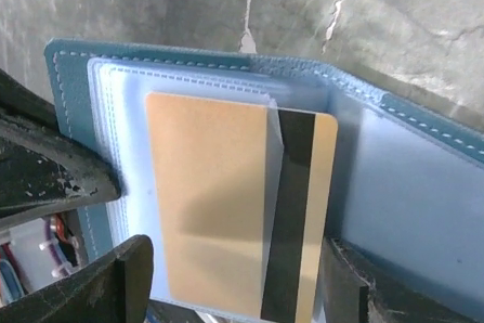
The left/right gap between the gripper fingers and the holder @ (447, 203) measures 51 millimetres to the right.
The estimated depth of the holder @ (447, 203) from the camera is 111 millimetres.
